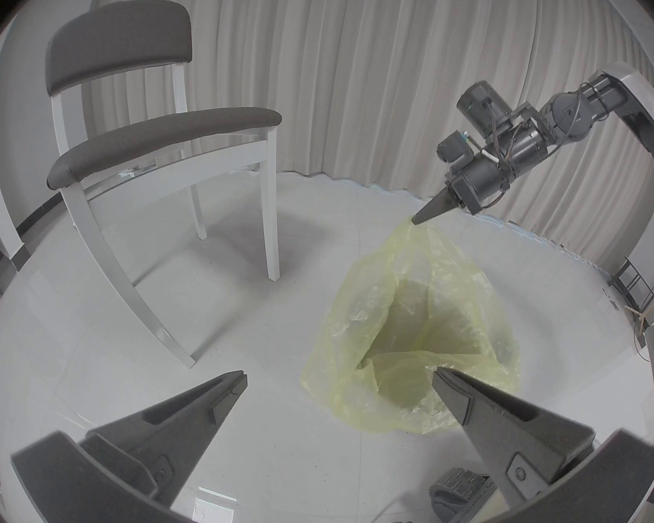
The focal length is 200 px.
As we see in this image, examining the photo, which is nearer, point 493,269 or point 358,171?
point 493,269

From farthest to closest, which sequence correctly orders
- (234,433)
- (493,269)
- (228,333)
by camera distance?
(493,269), (228,333), (234,433)

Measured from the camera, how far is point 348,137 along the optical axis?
45.18 inches

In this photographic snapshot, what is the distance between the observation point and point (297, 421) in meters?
0.347

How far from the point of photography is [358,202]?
3.721 feet

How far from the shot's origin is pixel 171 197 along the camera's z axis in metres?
1.006

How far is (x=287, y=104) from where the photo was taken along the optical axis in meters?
1.062

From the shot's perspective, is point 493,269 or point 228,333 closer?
point 228,333

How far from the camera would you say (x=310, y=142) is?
1175 millimetres

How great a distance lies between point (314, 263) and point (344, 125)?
0.906 m

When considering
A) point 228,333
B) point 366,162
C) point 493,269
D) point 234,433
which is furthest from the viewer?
point 366,162

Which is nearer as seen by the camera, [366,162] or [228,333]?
[228,333]

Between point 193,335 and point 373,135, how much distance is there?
1.286 meters

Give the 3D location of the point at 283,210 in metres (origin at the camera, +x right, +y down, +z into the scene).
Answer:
(-0.207, -0.246, 0.972)

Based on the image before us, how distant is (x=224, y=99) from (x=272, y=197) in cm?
117.3

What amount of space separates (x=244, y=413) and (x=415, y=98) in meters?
1.519

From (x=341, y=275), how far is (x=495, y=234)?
1.184 metres

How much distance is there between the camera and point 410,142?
110.3 cm

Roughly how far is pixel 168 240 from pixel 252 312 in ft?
1.746

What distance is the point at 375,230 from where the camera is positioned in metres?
0.926

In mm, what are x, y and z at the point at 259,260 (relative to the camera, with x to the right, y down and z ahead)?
(-232, -3, 693)

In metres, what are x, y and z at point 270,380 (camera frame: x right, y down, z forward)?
(-0.127, 0.263, 0.409)

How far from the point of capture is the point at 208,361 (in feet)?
1.373
